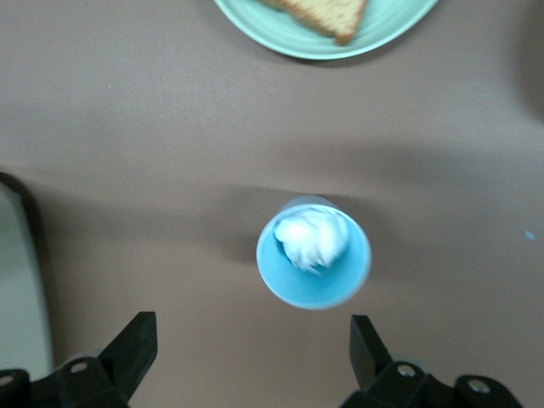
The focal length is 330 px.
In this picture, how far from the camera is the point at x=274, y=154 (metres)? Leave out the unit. 0.295
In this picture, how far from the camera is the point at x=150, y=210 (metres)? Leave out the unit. 0.315
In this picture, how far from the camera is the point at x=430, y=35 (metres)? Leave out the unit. 0.264
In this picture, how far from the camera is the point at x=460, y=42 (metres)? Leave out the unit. 0.264
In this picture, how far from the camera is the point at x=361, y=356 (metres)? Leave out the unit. 0.130
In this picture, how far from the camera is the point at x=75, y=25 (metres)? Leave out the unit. 0.278
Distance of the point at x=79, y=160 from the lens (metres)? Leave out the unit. 0.307
